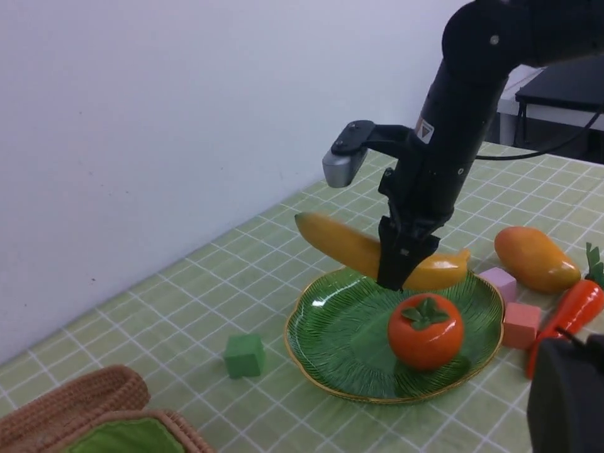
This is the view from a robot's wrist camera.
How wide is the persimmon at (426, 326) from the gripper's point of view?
8.0 centimeters.
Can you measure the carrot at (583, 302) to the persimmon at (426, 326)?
18.9 centimeters.
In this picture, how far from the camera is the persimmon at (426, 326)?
58.7 centimeters.
